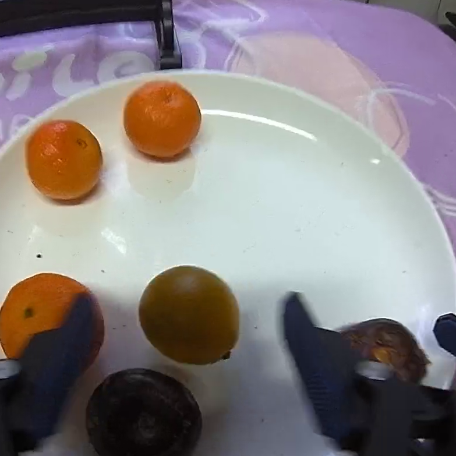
Which side edge of the frame is the black framed stand at (x=38, y=9) farthest from: left or right?
right
With pixel rows counted downward from the top edge, which has the smaller row number, the orange at (x=161, y=112) or the dark brown fruit at (x=141, y=417)?
the orange
Suppose a robot must pull the dark brown fruit at (x=141, y=417), not push it, so it lines up with the image centre. Which side of the dark brown fruit at (x=141, y=417) should the gripper hold, right or left?
right
